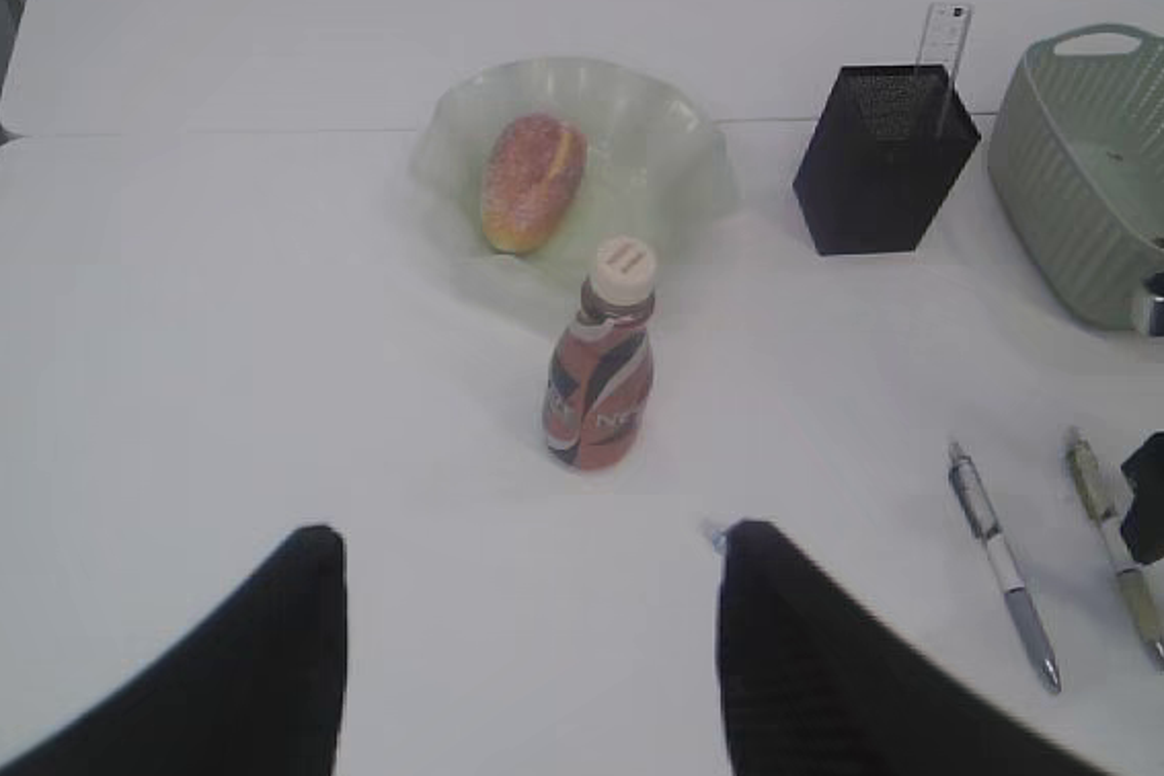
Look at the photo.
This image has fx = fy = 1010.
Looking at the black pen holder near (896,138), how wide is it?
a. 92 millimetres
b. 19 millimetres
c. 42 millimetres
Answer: a.
